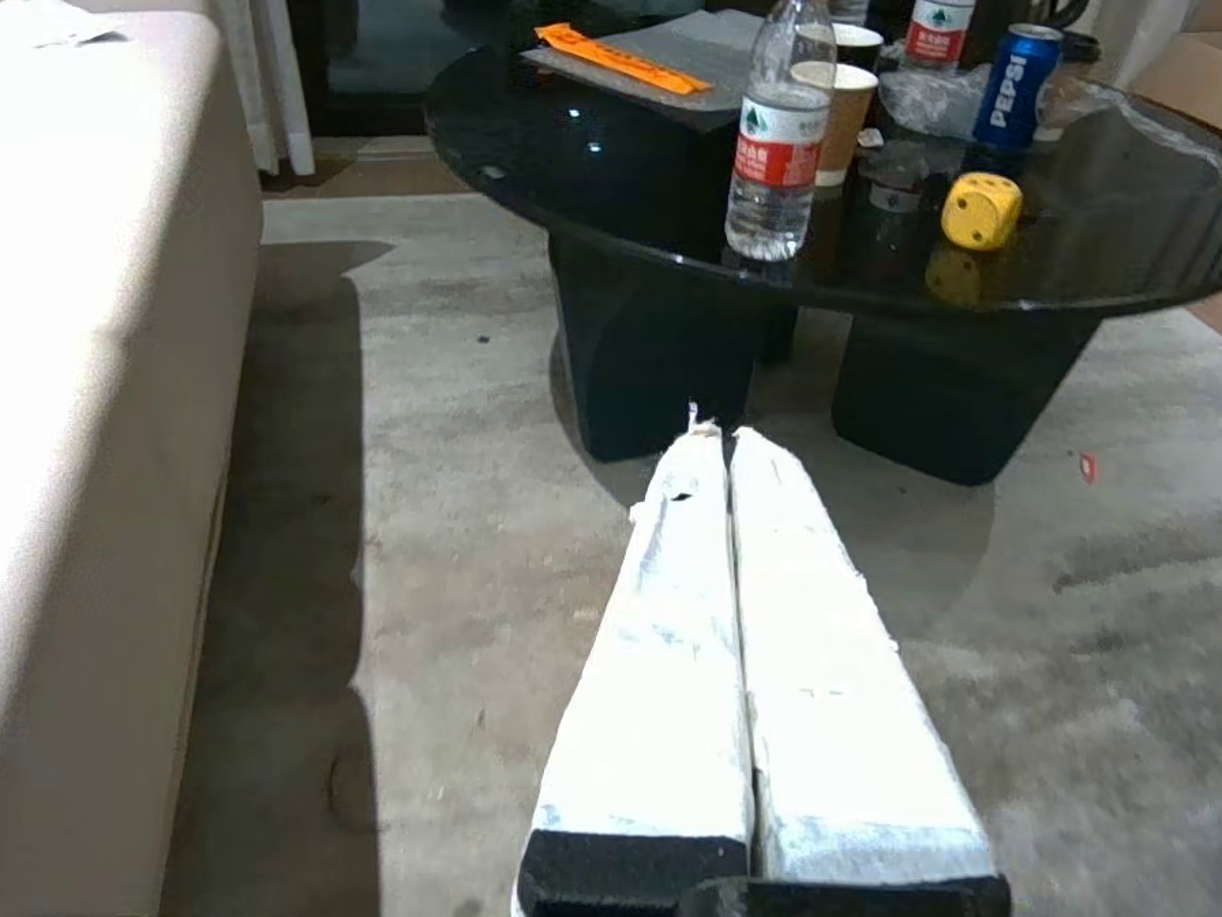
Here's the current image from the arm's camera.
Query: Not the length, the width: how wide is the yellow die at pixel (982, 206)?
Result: Approximately 0.058 metres
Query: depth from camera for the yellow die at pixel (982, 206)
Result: Approximately 0.725 metres
